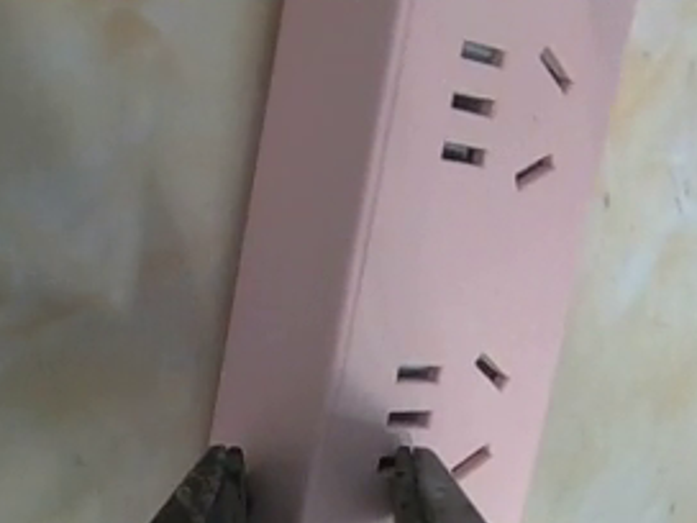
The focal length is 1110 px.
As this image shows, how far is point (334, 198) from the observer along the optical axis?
0.456ft

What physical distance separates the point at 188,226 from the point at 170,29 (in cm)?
2.6

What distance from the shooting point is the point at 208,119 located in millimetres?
151

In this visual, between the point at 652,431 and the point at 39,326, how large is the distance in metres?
0.146

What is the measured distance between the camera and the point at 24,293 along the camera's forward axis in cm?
13.9

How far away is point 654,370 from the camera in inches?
9.17

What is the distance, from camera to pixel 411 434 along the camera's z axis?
0.479 ft

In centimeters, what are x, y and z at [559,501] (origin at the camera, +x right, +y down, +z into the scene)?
(4.3, 4.9, 22.2)

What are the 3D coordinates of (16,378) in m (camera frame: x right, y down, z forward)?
(-0.043, 0.015, 0.140)

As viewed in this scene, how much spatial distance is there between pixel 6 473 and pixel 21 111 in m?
0.047

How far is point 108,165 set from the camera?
14.3 centimetres

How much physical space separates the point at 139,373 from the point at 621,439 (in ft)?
0.390

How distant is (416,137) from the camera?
0.452ft

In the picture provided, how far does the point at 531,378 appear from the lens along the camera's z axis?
0.518ft

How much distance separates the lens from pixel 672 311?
9.18 inches

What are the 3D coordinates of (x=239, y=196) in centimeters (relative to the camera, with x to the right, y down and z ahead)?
(-1.5, -0.9, 15.7)

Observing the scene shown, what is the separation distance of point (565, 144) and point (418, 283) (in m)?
0.030

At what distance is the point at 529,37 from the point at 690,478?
142 mm
